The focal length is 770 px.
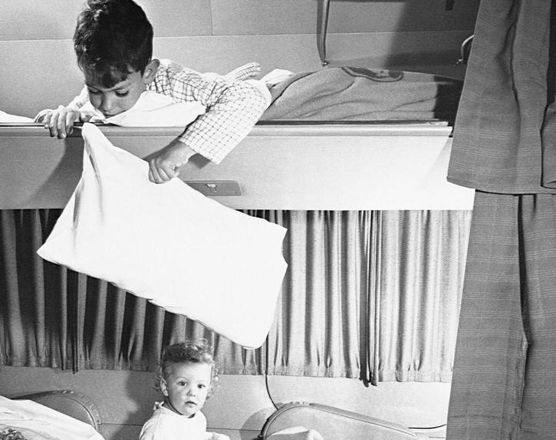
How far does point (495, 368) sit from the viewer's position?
1416mm

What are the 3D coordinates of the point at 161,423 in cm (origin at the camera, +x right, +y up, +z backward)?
(-23, -40, -147)

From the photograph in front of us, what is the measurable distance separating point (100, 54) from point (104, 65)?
21 mm

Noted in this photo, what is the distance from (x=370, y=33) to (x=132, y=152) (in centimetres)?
48

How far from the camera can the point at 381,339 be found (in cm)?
153

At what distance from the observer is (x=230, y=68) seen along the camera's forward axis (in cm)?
143

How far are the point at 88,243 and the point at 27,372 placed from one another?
0.31m

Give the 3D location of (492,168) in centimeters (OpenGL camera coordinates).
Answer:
(36, 8, -139)

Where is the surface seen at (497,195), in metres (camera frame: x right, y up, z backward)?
(0.38, 0.04, -1.42)

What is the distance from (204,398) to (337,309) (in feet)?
1.03

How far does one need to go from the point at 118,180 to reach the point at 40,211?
0.18 meters

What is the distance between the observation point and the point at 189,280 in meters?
1.44

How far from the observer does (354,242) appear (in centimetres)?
153

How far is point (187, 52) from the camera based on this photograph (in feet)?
4.66

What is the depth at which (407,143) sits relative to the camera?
4.73 feet

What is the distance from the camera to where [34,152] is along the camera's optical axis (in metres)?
1.39

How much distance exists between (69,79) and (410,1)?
0.63m

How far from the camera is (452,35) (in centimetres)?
145
